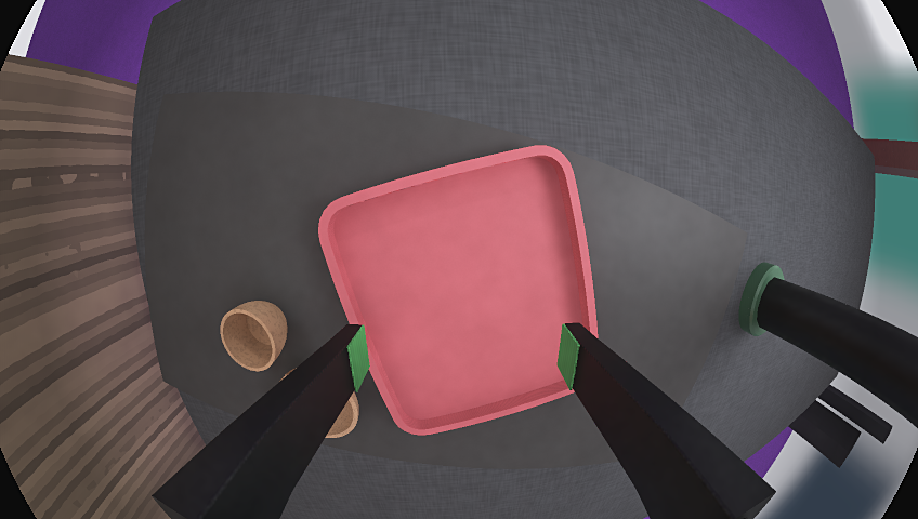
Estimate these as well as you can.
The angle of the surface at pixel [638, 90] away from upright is 90°.
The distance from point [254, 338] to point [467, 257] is 0.177 m.
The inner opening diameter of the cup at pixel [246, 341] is 0.042 m.
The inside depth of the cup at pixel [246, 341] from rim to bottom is 0.029 m.
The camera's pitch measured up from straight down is 13°.
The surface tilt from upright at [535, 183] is 90°.
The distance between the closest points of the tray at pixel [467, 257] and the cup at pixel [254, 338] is 0.050 m.
